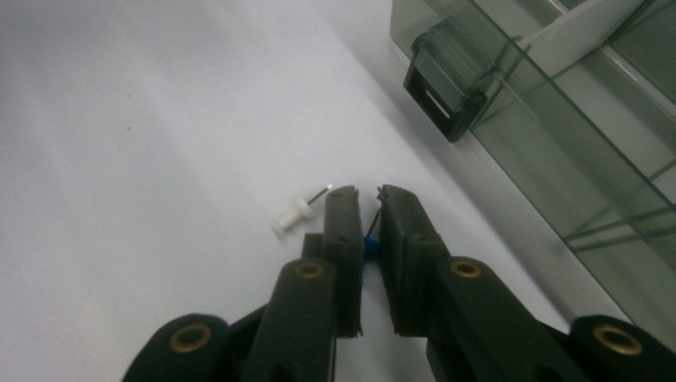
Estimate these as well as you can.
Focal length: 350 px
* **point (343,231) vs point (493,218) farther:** Point (493,218)
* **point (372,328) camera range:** 10.6 cm
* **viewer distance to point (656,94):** 12.0 cm
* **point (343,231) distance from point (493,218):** 6.2 cm
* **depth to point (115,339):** 11.0 cm
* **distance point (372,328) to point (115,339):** 8.2 cm
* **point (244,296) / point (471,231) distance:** 7.6 cm
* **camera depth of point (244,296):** 11.1 cm
